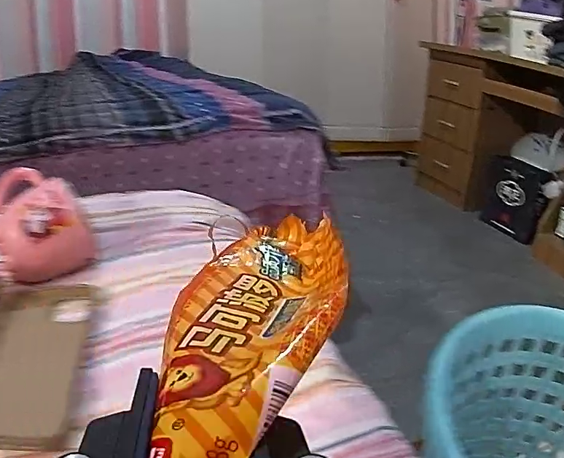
[INFO] depth reading for the spot at x=438, y=135: 2.10 metres
[INFO] distance camera to the spot at x=550, y=229: 1.60 metres
[INFO] more remote of the spot at x=498, y=439 and the spot at x=513, y=23: the spot at x=513, y=23
[INFO] the spot at x=140, y=435 depth estimate: 0.08 metres
[INFO] further back: the spot at x=558, y=171 or the spot at x=431, y=60: the spot at x=431, y=60
[INFO] the spot at x=513, y=23 to the spot at x=140, y=435 dist: 2.37 metres
